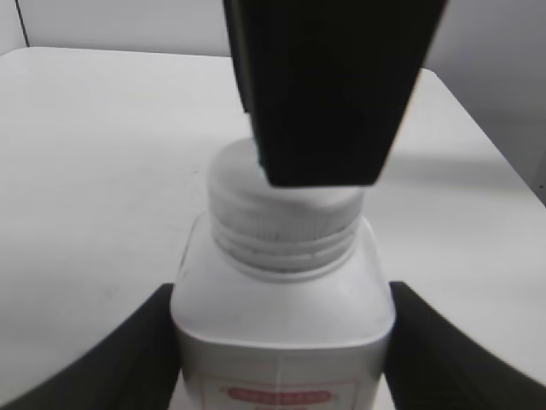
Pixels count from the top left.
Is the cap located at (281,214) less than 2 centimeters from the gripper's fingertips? No
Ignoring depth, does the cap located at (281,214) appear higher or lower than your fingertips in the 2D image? The cap located at (281,214) is higher in the 2D image.
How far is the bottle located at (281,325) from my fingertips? 0.027 meters away.
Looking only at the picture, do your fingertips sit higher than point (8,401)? Yes.
